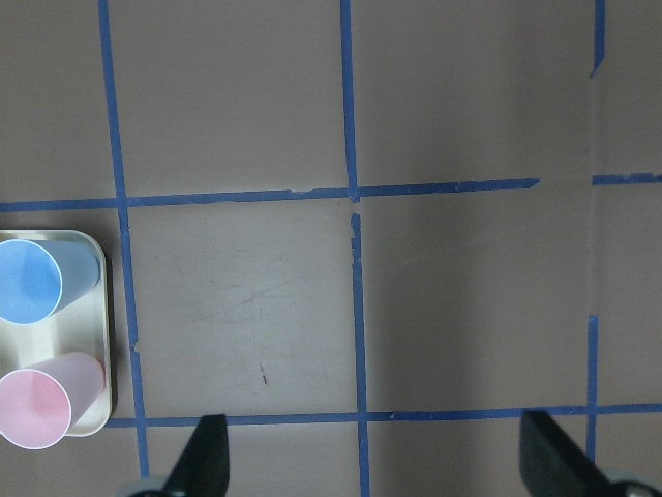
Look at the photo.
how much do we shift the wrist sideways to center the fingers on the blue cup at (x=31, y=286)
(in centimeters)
About 31.5 centimetres left, I think.
